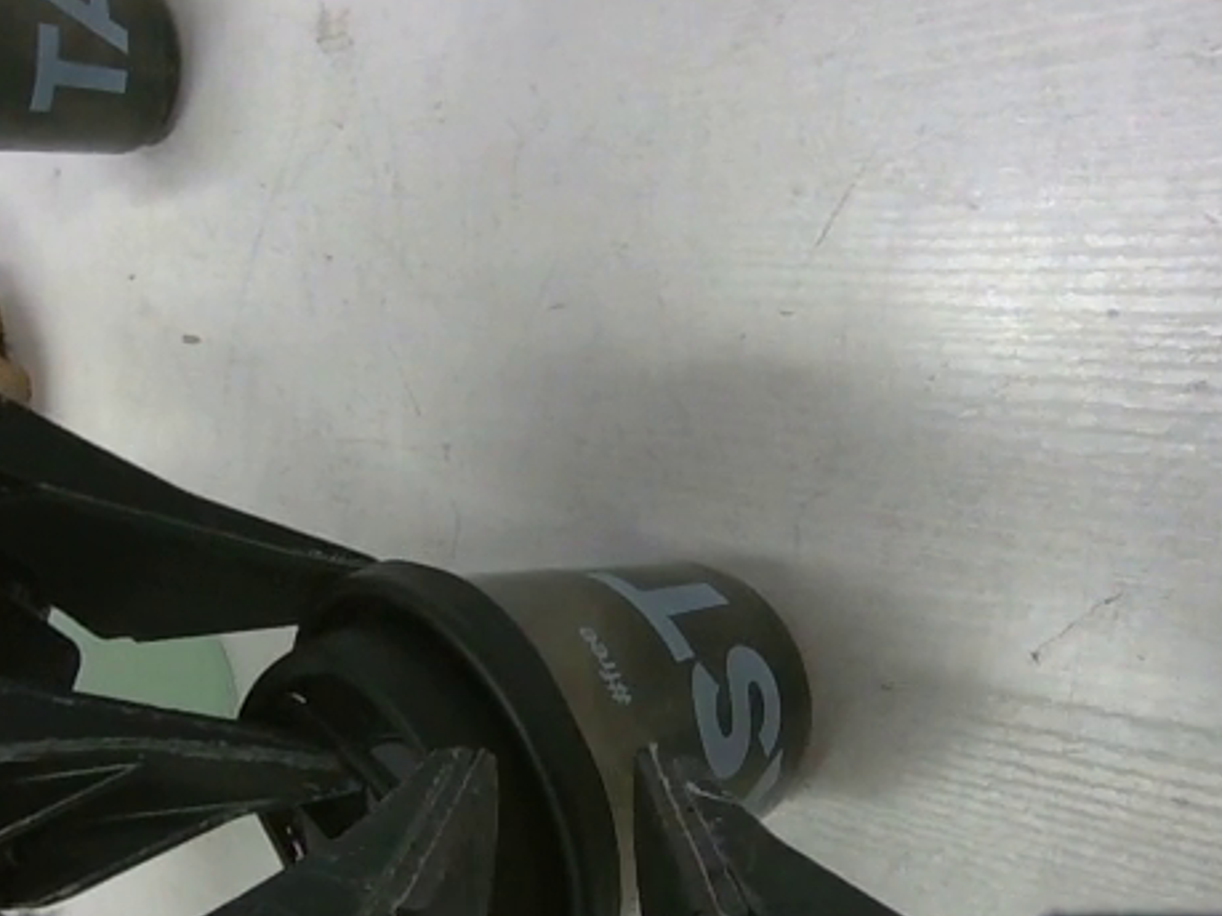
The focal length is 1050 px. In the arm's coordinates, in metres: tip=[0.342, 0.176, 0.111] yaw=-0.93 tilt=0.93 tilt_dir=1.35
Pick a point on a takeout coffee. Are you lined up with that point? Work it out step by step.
Takeout coffee: at (706, 683)
Spot straight below the gripper: (874, 603)
Gap right in the image ≈ -0.013 m
Gap up in the image ≈ -0.010 m
Image right, in the arm's axes = (cos(yaw), sin(yaw)) = (cos(-0.93), sin(-0.93)) = (0.598, -0.802)
Image up, in the arm's axes = (-sin(yaw), cos(yaw)) = (0.802, 0.598)
Move = gap right × image right + gap up × image up = -0.013 × (0.598, -0.802) + (-0.010) × (0.802, 0.598) = (-0.016, 0.004) m
Target = tip + move = (0.342, 0.176) + (-0.016, 0.004) = (0.326, 0.180) m
Length of the move = √((-0.016)² + 0.004²) = 0.016 m
Lined up (within 0.02 m)? 0.016 < 0.02, so yes
